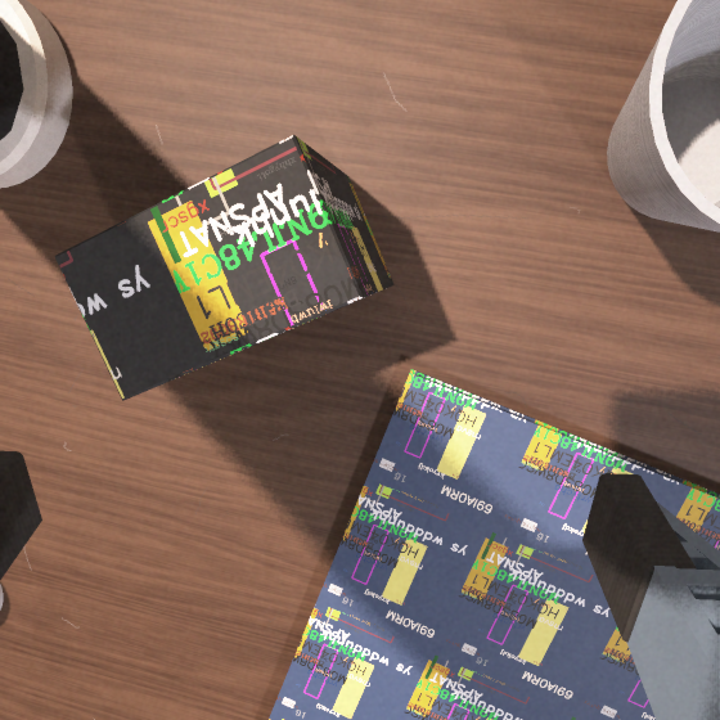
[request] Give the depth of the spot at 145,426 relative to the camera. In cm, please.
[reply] 29.5 cm.
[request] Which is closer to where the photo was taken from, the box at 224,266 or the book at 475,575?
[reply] The box.
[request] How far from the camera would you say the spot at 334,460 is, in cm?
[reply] 28.2 cm.
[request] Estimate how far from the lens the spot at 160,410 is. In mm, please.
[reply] 293 mm.
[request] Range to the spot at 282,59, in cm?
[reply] 25.6 cm.
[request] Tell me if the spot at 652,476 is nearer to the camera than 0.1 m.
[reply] Nope.
